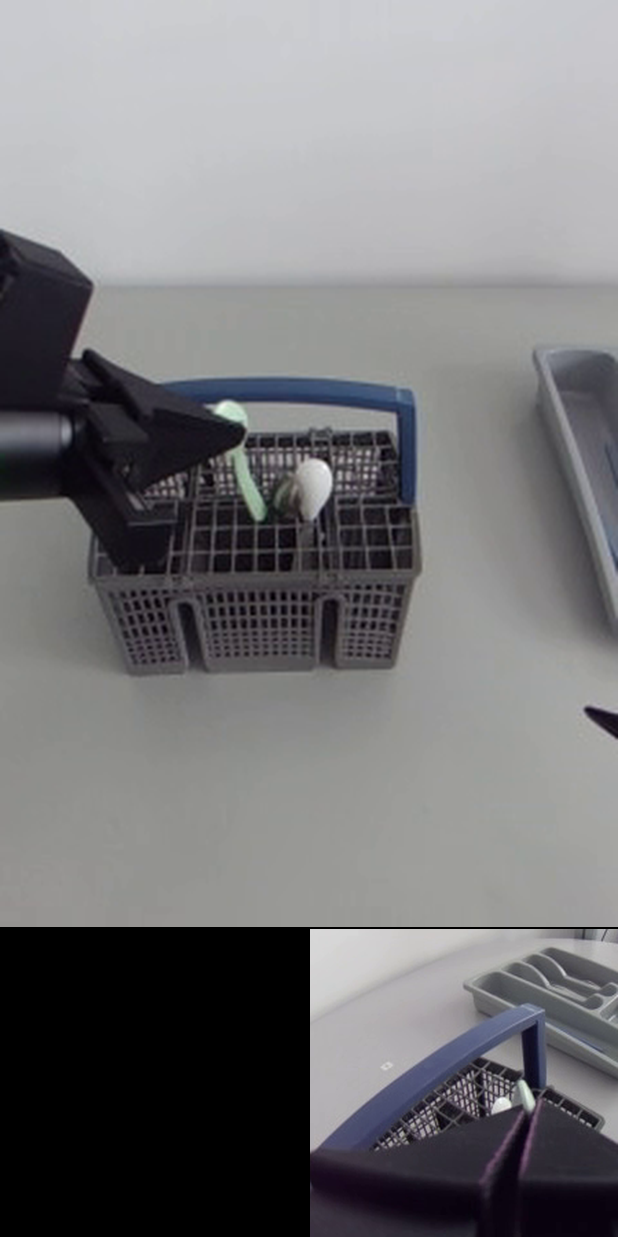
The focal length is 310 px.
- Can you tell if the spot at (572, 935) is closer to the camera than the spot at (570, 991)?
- nope
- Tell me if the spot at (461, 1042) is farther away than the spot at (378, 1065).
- nope
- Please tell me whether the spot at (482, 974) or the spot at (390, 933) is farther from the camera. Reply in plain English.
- The spot at (390, 933).
